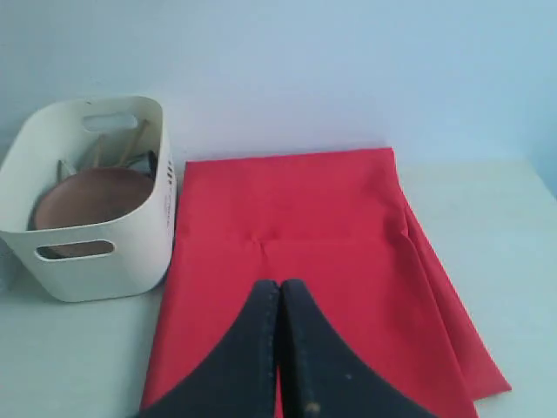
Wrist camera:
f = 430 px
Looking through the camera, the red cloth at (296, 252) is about 56 centimeters away.
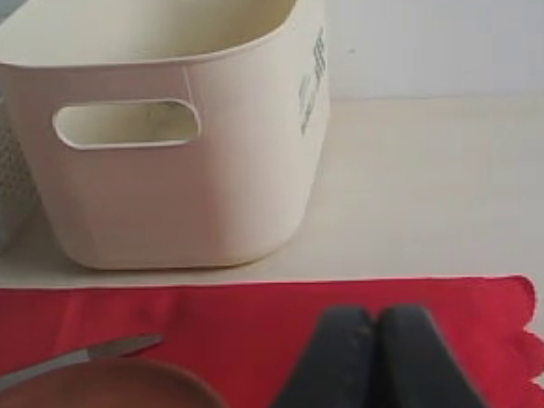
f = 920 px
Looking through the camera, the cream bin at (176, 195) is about 53 centimeters away.
